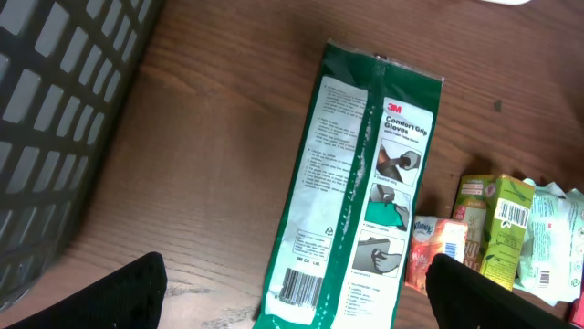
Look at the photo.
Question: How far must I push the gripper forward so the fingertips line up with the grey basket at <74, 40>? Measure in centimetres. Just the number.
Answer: 11.0

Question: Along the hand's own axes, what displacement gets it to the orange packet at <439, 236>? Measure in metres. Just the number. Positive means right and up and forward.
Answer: [0.134, -0.106, 0.145]

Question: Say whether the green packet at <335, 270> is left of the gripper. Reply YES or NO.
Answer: NO

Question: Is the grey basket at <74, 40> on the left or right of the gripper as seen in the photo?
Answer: left

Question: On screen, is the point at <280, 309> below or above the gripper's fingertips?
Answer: below

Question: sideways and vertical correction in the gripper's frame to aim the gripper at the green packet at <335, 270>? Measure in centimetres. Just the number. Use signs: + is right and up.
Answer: [4.0, -14.3]

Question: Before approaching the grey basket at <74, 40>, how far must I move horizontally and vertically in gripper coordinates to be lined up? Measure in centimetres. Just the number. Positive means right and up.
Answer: [-12.5, 6.2]

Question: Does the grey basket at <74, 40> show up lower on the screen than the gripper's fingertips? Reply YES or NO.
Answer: NO

